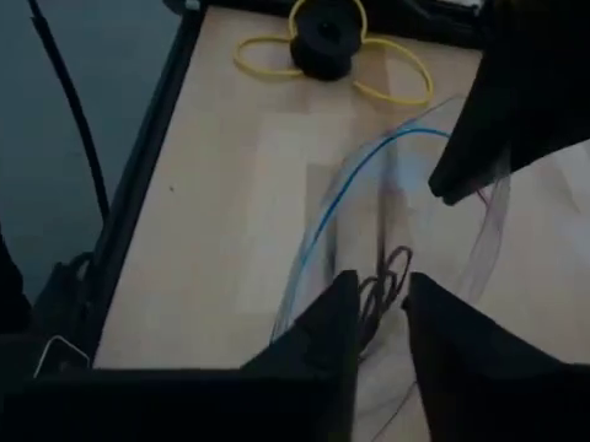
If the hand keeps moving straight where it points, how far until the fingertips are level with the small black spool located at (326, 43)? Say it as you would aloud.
thirty-three centimetres
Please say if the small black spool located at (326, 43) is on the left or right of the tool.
left
